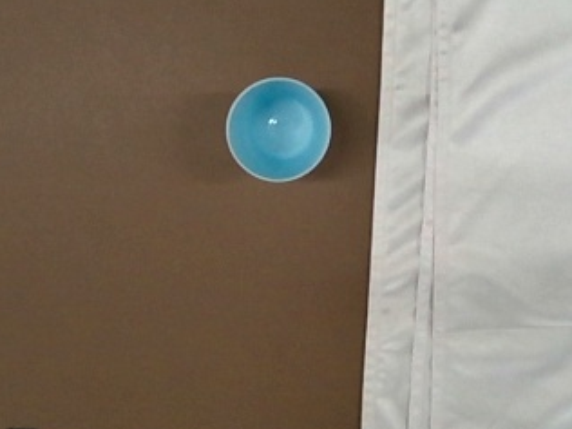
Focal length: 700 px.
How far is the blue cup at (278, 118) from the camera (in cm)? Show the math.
True size ≈ 8.2 cm
Endpoints: (278, 78), (278, 181)
Size in the image = 181 - 78 = 103 px
Depth = focal length * true size / size in the image = 700 * 8.2 / 103 = 55.7 cm
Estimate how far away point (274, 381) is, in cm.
62.2
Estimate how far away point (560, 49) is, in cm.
58.2
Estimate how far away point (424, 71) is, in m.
0.587
